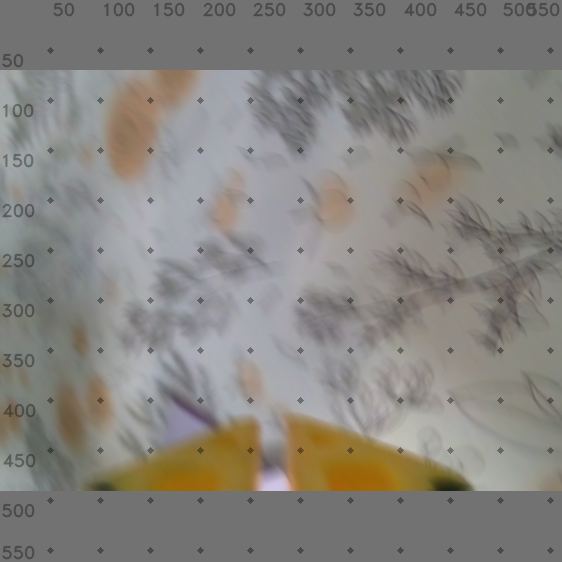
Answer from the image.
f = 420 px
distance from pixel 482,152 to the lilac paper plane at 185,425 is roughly 15 cm
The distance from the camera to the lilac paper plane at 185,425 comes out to 18 cm.
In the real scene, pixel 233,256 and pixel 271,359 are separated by 4 cm, point to point.
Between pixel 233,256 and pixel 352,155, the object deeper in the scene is pixel 233,256.
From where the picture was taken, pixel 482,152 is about 10 cm away.
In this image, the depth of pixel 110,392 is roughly 22 cm.
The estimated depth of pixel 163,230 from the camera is 18 cm.
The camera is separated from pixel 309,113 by 13 cm.
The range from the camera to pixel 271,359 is 14 cm.
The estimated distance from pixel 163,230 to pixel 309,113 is 8 cm.
